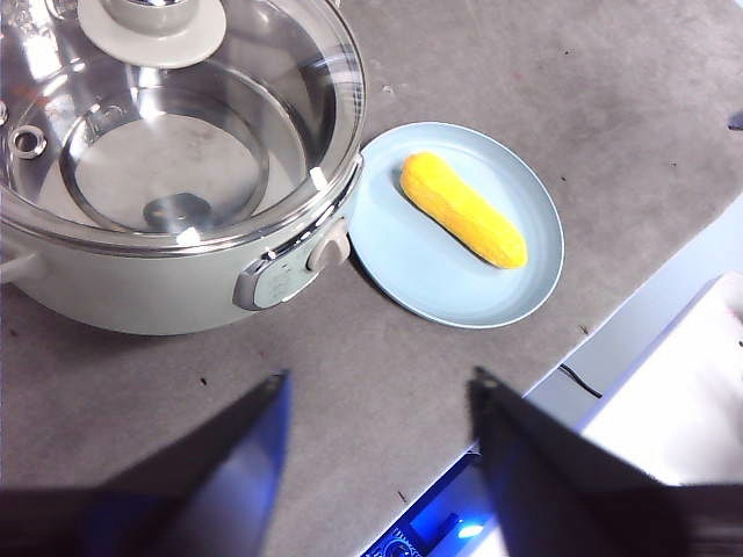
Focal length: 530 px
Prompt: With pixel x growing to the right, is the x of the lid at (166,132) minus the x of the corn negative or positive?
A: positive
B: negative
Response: B: negative

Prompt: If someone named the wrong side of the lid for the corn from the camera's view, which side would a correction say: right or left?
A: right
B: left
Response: A: right

